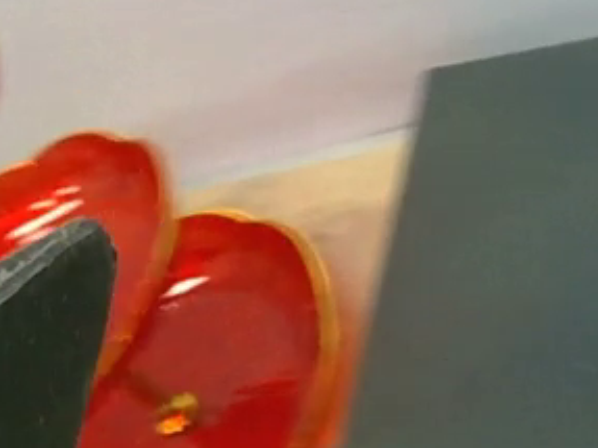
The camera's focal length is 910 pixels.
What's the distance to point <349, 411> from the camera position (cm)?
43.1 cm
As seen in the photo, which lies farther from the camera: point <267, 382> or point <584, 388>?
Point <267, 382>
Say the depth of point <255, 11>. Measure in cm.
56.7 cm
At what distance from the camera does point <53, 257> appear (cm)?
12.4 cm
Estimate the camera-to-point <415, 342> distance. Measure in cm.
43.3 cm
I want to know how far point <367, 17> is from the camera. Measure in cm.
55.2 cm
